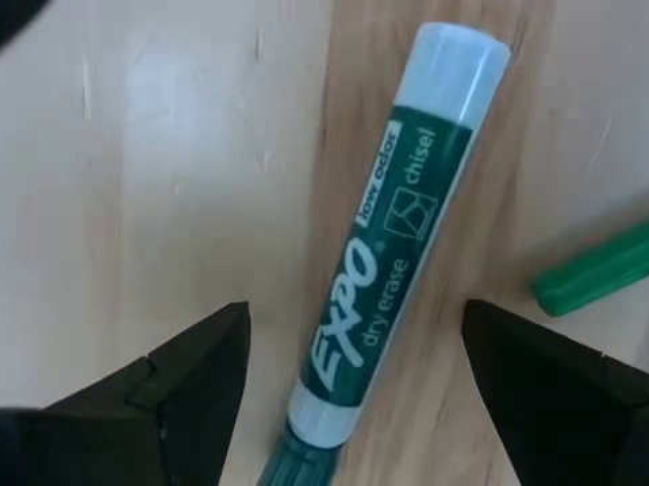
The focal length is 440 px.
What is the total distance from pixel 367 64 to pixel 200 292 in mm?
65

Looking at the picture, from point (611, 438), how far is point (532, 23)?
0.080 meters

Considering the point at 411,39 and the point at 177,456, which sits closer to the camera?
the point at 177,456

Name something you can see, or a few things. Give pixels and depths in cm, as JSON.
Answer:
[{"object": "dark green Expo marker", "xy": [380, 257], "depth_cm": 8.6}]

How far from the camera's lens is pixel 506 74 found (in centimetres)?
9.4

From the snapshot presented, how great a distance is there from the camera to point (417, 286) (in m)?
0.107

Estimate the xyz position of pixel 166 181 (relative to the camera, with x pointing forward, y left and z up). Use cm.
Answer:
(10.0, 3.6, 1.4)

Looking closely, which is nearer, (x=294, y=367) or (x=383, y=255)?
(x=383, y=255)

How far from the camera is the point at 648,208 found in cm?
10.2

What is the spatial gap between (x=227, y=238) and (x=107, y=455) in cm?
6.1

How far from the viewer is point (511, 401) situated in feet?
0.283

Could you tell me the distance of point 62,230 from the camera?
0.337 ft

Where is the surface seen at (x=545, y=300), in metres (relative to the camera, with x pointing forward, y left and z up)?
(0.100, -0.051, -0.013)

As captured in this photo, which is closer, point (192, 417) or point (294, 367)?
point (192, 417)

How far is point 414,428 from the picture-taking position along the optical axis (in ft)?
0.384

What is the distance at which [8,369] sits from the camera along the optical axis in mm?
112

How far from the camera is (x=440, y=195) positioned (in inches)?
3.28

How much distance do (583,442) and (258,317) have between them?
71 millimetres
